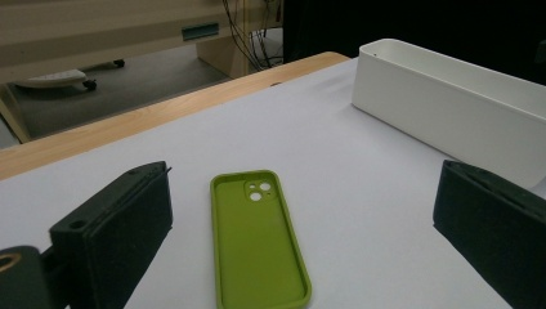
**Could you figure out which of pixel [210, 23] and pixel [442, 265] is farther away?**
pixel [210, 23]

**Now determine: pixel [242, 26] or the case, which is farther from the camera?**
pixel [242, 26]

